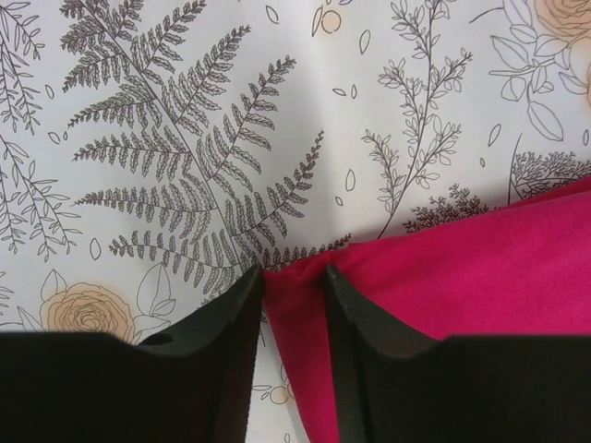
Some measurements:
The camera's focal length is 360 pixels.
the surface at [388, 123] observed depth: 14.0 cm
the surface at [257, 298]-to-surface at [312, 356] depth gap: 3.1 cm
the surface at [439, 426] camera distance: 3.6 cm
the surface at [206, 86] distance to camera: 13.6 cm
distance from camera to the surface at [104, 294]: 15.5 cm
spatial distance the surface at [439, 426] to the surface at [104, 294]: 15.4 cm
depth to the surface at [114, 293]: 15.5 cm
